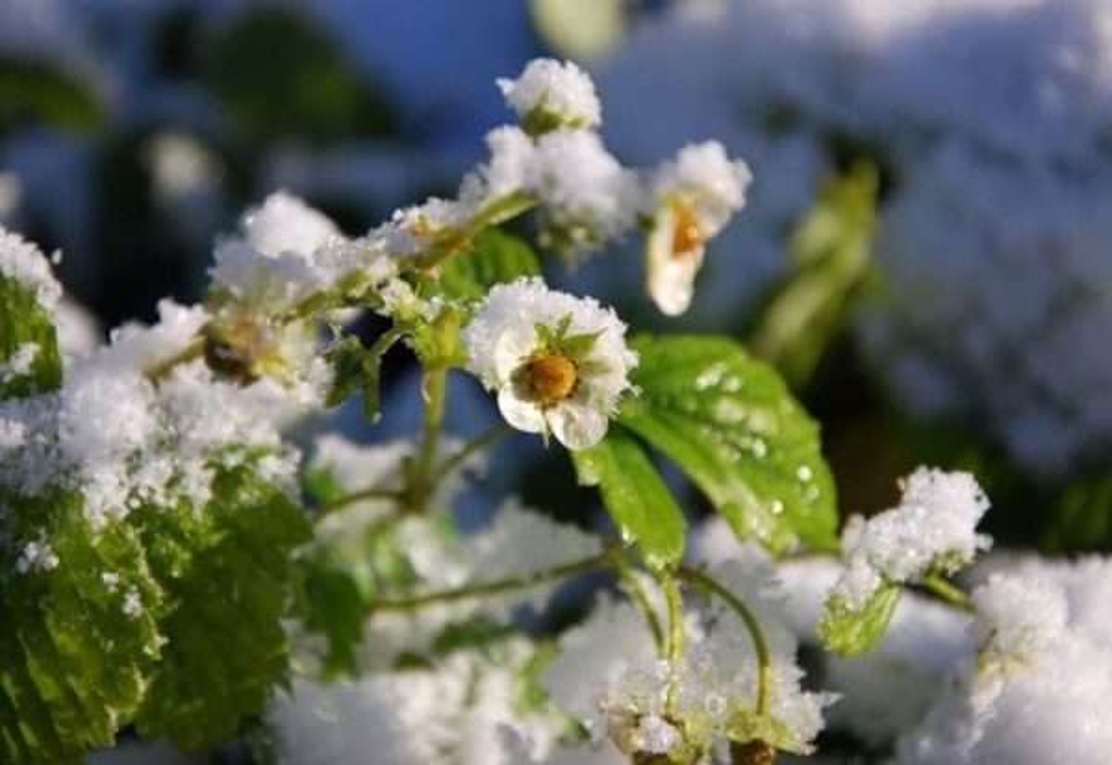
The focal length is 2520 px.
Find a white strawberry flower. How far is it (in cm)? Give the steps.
Pixel: (551, 360)
Endpoints: (486, 299), (608, 415)
Span in pixels = √((608 - 486)² + (415 - 299)²) = 168 px
Physical span ≈ 1.7 cm
Depth = focal length · physical span / span in pixels = 2520 · 1.7 / 168 = 25.5 cm
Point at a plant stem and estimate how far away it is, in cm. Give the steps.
Pixel: (501, 584)
Endpoints: (373, 612), (614, 558)
Span in pixels = √((614 - 373)² + (612 - 558)²) = 247 px
Physical span ≈ 2.9 cm
Depth = focal length · physical span / span in pixels = 2520 · 2.9 / 247 = 29.6 cm
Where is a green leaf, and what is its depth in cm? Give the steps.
Pixel: (221, 606)
Endpoints: (195, 747), (247, 465)
Span in pixels = √((247 - 195)² + (747 - 465)²) = 287 px
Physical span ≈ 3.1 cm
Depth = focal length · physical span / span in pixels = 2520 · 3.1 / 287 = 27.2 cm
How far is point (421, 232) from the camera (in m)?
0.270
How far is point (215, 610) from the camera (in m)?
0.269
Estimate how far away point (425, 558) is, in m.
0.333
